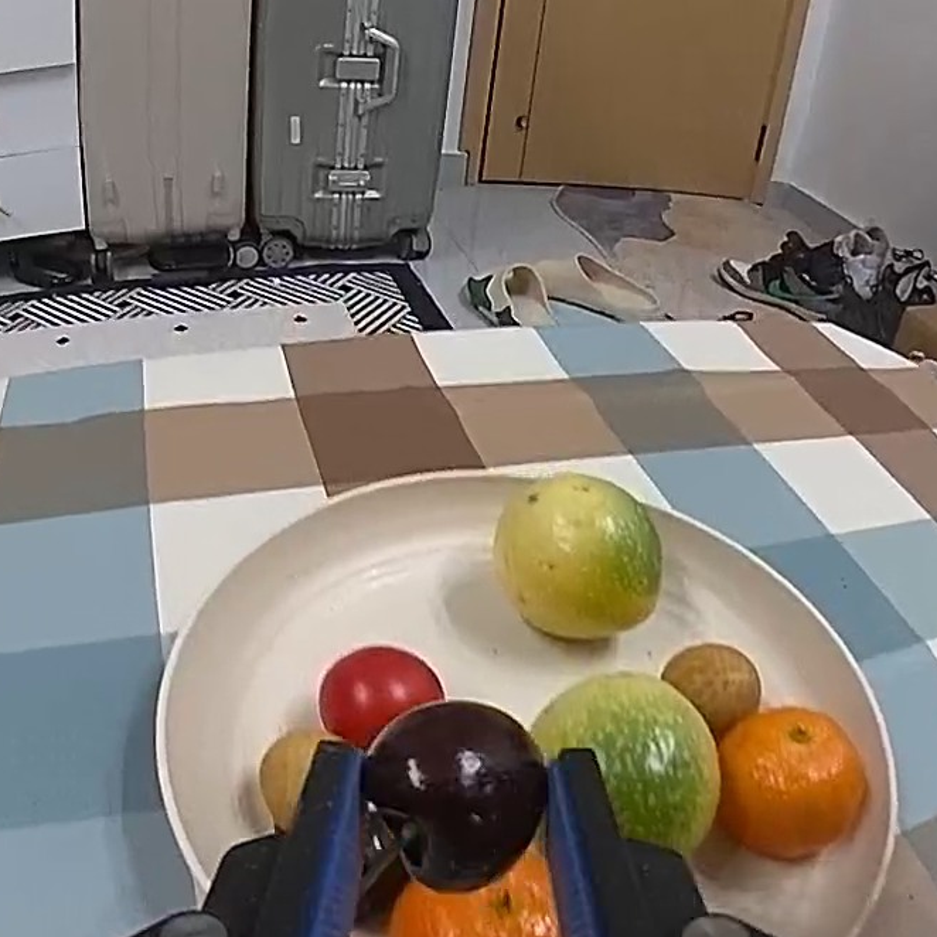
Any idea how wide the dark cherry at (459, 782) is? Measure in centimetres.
2.3 centimetres
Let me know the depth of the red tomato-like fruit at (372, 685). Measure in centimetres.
22.0 centimetres
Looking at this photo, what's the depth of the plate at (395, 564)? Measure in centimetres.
28.9 centimetres
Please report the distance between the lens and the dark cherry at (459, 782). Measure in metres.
0.116 metres
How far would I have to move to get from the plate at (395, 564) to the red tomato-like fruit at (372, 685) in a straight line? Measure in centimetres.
7.6 centimetres
